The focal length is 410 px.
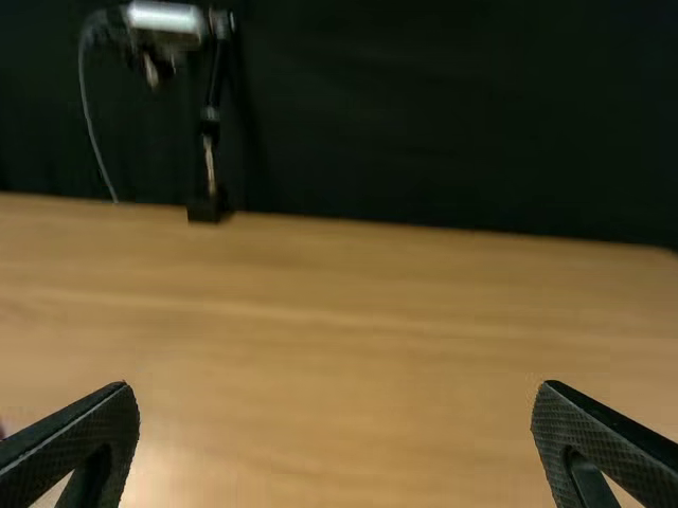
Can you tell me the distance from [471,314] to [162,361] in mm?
318

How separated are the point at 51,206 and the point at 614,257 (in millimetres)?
849

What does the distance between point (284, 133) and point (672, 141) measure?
58.2 centimetres

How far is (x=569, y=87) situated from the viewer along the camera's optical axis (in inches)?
22.96

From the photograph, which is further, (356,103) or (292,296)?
(356,103)

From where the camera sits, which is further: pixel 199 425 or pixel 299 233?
pixel 299 233

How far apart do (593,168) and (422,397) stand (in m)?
0.496

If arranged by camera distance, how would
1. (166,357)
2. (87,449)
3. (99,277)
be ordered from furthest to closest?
1. (99,277)
2. (166,357)
3. (87,449)

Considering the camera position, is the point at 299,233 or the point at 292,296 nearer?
the point at 292,296

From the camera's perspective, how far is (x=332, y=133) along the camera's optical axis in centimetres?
67.5

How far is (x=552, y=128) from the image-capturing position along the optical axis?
61.1 centimetres

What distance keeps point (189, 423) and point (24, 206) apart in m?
0.531

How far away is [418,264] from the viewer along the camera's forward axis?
539 mm

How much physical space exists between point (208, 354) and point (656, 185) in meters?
0.683

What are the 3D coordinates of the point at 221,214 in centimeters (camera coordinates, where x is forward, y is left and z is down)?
(63.8, 17.1, -6.4)

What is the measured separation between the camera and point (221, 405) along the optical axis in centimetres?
33.2

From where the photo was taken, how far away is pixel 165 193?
75.5 centimetres

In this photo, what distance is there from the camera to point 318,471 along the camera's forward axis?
0.287 metres

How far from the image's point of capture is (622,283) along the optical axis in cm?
52.0

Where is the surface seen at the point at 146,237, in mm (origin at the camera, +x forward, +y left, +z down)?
(567, 257, -25)

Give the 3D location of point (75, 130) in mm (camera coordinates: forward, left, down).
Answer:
(748, 472, -231)

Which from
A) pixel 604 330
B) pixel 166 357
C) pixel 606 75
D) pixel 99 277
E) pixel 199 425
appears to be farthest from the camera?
pixel 606 75

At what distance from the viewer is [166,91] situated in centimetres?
66.9
